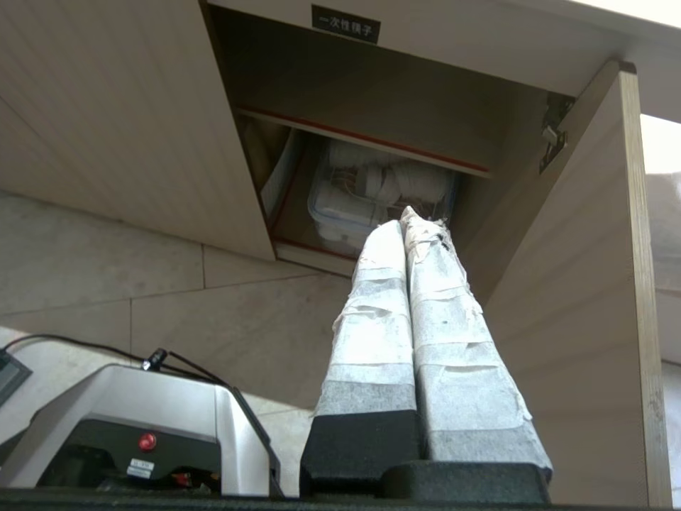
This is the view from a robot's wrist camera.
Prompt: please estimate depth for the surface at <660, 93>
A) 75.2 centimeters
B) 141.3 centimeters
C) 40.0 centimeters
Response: C

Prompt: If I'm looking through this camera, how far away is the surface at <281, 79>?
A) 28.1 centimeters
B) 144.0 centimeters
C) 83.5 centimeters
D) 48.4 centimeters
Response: C

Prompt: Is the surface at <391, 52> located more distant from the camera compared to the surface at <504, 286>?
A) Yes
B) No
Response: A

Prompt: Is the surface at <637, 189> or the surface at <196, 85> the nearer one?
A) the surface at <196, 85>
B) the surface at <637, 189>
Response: B

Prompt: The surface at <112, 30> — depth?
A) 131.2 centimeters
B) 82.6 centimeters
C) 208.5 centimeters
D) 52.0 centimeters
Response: D

